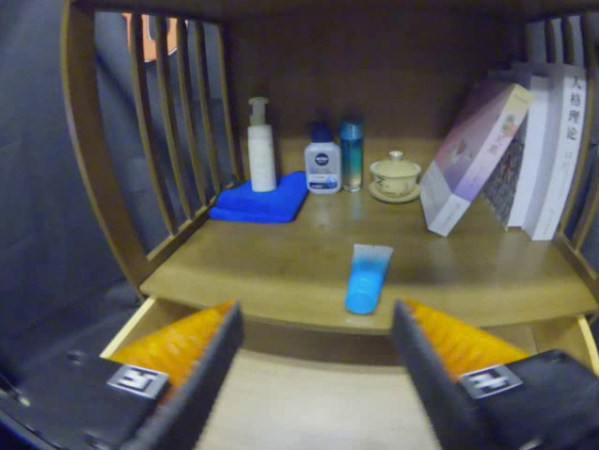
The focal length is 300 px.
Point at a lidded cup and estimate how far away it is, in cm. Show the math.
Pixel: (395, 177)
Endpoints: (370, 174), (417, 179)
Size in pixels = √((417 - 370)² + (179 - 174)²) = 47 px
Physical size ≈ 7.6 cm
Depth = focal length × physical size / size in pixels = 300 × 7.6 / 47 = 48.5 cm
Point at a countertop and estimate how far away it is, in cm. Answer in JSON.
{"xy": [277, 266], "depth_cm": 33.9}
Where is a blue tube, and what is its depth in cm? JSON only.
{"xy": [368, 278], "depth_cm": 26.9}
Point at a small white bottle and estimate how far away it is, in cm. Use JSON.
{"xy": [323, 161], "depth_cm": 50.2}
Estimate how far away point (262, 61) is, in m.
0.48
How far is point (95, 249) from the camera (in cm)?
91.5
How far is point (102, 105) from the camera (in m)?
0.86
